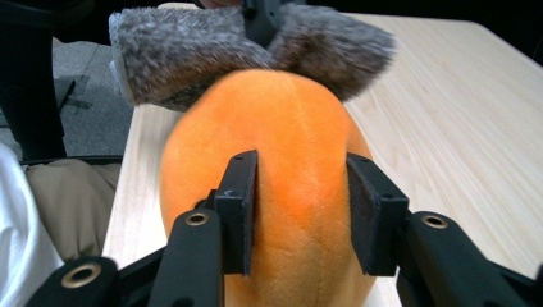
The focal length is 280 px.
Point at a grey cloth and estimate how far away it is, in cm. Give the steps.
Location: (179, 47)
Edges: (113, 60), (392, 53)
Size in the image = sqrt((392 - 113)**2 + (60 - 53)**2) = 279 px
Physical size ~ 14.1 cm
Depth = focal length * physical size / size in the image = 280 * 14.1 / 279 = 14.2 cm
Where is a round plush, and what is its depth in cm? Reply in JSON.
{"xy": [267, 111], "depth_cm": 10.1}
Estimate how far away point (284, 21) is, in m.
0.136
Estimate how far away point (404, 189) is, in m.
0.243
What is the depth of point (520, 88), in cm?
39.4
